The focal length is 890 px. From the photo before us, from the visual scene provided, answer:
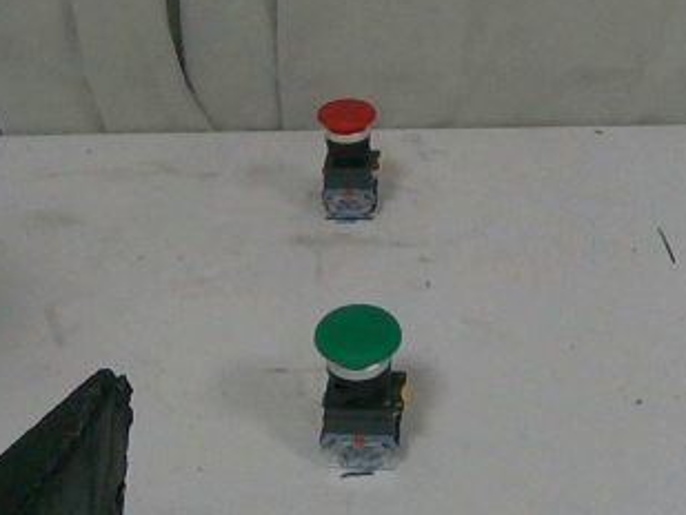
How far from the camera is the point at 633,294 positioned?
0.52 m

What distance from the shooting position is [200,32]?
630mm

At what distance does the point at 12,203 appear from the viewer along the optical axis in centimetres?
63.0

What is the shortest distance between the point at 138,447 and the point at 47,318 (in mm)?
123

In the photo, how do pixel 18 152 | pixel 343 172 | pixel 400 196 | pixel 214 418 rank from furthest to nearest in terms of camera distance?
1. pixel 18 152
2. pixel 400 196
3. pixel 343 172
4. pixel 214 418

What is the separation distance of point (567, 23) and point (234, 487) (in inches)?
15.68

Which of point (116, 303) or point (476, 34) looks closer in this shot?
point (116, 303)

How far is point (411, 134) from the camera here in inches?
26.99

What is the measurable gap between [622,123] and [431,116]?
0.495 ft

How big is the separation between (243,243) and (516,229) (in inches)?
7.04

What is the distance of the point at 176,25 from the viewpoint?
634 millimetres

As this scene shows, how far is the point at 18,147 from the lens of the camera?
0.69 m

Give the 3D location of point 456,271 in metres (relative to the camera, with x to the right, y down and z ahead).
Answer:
(0.070, 0.008, 0.547)

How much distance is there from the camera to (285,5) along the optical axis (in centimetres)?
61.1

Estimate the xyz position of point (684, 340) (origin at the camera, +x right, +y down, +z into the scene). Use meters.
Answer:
(0.191, 0.046, 0.490)

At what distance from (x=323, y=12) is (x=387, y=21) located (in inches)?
1.83

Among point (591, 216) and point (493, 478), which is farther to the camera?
point (591, 216)

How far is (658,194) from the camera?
60.6cm

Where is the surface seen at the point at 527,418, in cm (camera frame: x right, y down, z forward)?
(9.3, 8.0, 44.9)

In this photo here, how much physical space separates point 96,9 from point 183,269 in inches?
8.01

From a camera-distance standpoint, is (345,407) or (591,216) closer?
(345,407)

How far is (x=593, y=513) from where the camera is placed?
1.322 feet

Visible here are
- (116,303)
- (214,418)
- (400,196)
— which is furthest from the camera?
(400,196)
